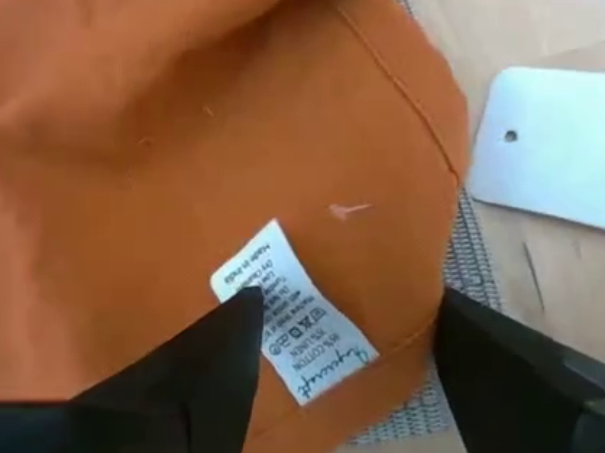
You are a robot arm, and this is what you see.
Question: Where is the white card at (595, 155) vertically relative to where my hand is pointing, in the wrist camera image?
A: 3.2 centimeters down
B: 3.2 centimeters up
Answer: B

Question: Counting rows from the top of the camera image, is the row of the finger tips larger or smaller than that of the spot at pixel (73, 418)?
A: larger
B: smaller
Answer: B

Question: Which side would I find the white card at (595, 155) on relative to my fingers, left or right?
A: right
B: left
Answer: A

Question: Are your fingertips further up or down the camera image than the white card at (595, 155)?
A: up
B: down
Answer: B

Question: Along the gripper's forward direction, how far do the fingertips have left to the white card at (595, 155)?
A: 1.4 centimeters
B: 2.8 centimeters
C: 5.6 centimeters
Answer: A

